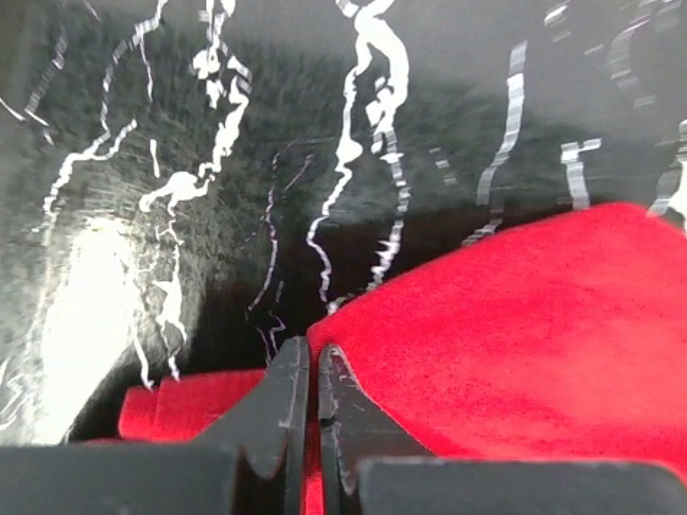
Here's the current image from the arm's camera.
* **the spot at pixel (172,432) camera range (centimetres):** 16.3
* **depth of the spot at pixel (93,28) (centimetres):** 17.2
* **3D distance between the spot at pixel (172,432) and the spot at pixel (283,157) (centimetres):** 9.4
